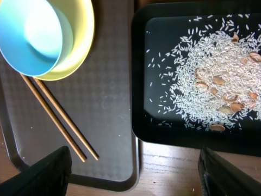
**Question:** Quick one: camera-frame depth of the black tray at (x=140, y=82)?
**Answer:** Close to 267 mm.

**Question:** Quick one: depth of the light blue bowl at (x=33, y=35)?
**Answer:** Close to 304 mm.

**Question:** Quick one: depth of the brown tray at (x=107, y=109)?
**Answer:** Close to 307 mm.

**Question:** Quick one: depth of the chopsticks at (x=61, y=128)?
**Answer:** Close to 342 mm.

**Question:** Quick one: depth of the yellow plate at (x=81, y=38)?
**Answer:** Close to 280 mm.

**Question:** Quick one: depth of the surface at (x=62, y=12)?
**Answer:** Close to 279 mm.

